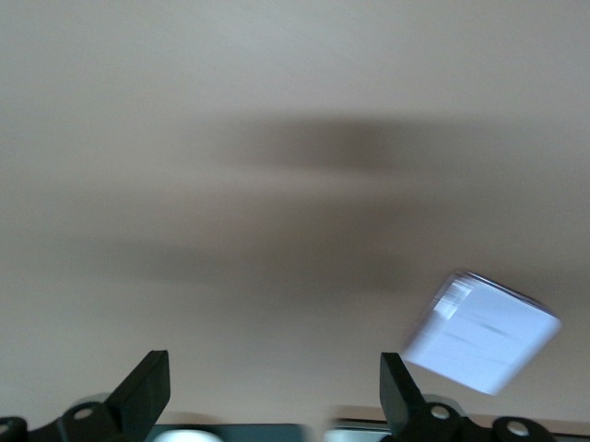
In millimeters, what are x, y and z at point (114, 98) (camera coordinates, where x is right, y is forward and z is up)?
(-115, 223, 79)

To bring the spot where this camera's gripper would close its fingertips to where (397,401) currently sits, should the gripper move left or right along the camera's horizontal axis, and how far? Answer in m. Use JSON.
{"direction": "right", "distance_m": 0.044}

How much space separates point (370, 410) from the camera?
0.32m

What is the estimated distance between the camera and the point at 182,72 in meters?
0.21

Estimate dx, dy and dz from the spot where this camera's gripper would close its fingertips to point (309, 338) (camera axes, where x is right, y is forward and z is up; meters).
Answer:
(0.020, 0.125, -0.030)

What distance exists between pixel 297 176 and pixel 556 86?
161mm

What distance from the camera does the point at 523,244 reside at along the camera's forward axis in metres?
0.25

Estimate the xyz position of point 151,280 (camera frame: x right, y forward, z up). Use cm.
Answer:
(-11.3, 27.5, -4.3)

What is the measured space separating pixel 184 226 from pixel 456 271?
199mm

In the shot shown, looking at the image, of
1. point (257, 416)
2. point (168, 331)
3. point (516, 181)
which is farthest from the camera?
point (257, 416)

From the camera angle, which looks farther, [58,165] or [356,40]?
[58,165]

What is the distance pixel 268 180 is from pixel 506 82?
154mm

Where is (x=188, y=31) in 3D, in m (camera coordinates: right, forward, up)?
(-0.063, 0.205, 0.112)

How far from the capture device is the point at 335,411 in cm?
31.9

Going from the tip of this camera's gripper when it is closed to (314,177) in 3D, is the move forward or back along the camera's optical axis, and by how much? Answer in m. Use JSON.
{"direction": "forward", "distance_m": 0.072}

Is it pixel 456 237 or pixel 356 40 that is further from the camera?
pixel 456 237

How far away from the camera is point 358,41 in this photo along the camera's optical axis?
20.3cm

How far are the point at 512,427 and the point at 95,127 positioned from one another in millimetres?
261

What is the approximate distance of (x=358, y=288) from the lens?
26.8 cm

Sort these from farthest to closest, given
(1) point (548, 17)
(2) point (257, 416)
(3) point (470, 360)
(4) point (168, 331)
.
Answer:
(2) point (257, 416) → (4) point (168, 331) → (3) point (470, 360) → (1) point (548, 17)

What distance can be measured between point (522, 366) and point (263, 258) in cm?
22.8

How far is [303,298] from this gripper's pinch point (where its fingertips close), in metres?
0.11

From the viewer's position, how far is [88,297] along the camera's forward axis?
0.935 ft

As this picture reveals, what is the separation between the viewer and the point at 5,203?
256 mm

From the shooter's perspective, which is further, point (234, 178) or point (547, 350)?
point (547, 350)

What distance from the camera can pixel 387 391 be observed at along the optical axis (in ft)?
0.44

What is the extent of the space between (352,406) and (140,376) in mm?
242
